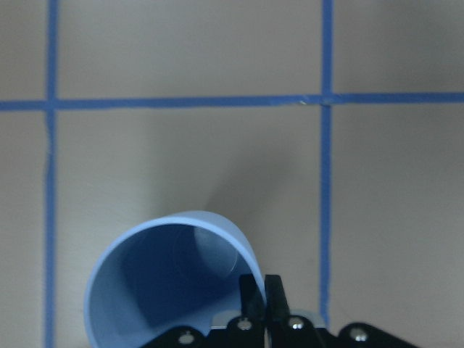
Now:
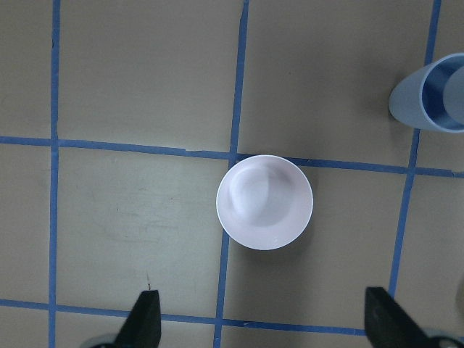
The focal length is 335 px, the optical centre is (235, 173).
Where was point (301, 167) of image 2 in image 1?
out of view
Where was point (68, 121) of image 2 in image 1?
out of view
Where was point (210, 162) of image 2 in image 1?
out of view
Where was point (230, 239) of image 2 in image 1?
out of view
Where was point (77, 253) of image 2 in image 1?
out of view
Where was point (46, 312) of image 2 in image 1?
out of view
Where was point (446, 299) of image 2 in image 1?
out of view
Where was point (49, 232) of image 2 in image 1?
out of view
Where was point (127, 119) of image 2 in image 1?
out of view
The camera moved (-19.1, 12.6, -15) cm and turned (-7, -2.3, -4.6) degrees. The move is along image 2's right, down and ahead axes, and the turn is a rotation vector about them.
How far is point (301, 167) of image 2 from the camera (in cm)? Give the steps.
Match in image 1: out of view, so can't triangulate
Estimated depth ≈ 45.0 cm
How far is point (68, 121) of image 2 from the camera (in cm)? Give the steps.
Match in image 1: out of view, so can't triangulate
Estimated depth ≈ 44.5 cm
